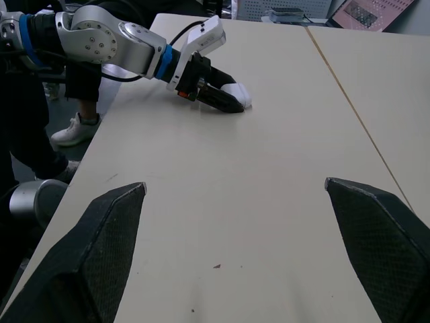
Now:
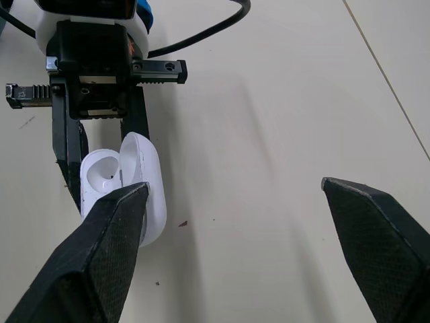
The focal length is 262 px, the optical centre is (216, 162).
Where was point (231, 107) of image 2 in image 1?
[265, 183]
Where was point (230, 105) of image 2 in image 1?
[265, 181]
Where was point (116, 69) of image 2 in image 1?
moved
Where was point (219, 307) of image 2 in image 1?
out of view
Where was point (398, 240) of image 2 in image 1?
on the gripper
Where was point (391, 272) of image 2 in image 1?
on the gripper
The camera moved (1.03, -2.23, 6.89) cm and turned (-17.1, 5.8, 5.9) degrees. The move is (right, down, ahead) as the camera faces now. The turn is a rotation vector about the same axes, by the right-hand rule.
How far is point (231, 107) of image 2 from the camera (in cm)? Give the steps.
Match in image 1: (265, 183)
Lens distortion: small
Without the rotation = (265, 183) rotated by (17.1, -5.8, -5.9) degrees = (236, 100)
Shift in y = 100 - 107 = -7 px, too small to triangulate
Depth by eye ≈ 23.6 cm
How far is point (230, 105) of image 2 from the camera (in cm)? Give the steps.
Match in image 1: (265, 181)
Lens distortion: small
Without the rotation = (265, 181) rotated by (17.1, -5.8, -5.9) degrees = (236, 98)
Shift in y = 98 - 105 = -7 px, too small to triangulate
Depth by eye ≈ 23.7 cm
